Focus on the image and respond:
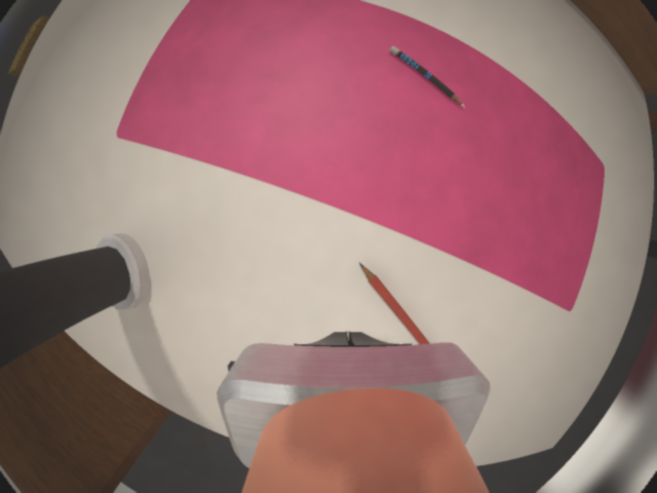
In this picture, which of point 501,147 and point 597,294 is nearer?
point 501,147

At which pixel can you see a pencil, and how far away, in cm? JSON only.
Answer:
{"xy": [394, 305], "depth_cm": 21.7}

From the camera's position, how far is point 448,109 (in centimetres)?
19.9

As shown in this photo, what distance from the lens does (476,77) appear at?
0.630ft

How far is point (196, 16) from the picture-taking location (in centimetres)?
18.1

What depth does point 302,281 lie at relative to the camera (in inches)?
8.78

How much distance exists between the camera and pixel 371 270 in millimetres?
221

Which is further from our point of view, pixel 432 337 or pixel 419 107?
pixel 432 337

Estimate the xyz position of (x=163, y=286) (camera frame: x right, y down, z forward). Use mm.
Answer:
(-179, 43, 225)

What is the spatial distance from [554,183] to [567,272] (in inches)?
4.78

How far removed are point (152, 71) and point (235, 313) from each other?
305mm

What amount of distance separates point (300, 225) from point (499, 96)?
26.4 cm

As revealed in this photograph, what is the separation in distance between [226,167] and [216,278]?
107mm

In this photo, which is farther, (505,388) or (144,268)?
(505,388)

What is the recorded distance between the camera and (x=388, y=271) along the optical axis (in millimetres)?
221

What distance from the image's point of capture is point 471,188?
0.209m

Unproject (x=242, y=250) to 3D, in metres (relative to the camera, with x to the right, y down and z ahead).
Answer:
(-0.079, 0.003, 0.219)

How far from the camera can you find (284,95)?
0.653ft
